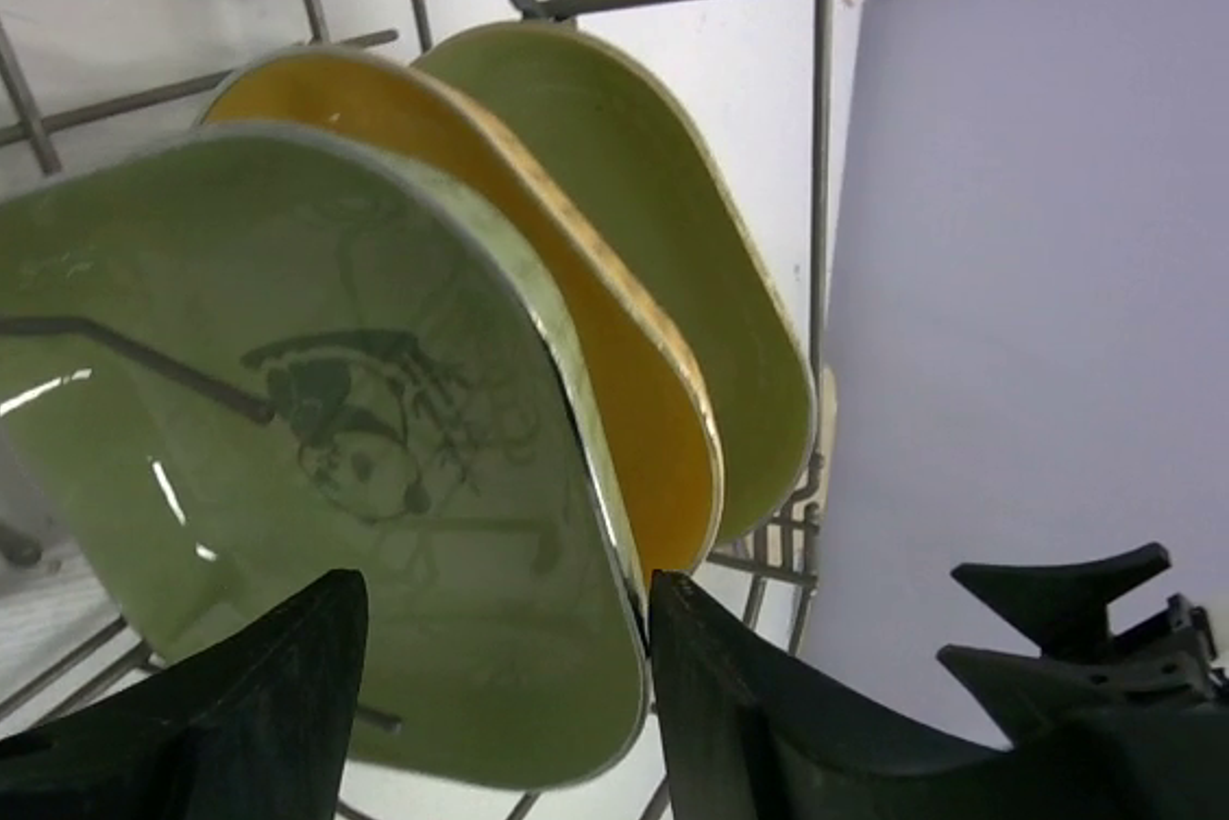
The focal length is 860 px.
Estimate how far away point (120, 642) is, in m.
0.25
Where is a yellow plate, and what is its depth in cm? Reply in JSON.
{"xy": [354, 94], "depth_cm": 15.5}
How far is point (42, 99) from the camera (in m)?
0.21
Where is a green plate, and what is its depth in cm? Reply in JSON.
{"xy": [587, 110], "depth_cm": 18.1}
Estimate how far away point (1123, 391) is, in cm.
72.8
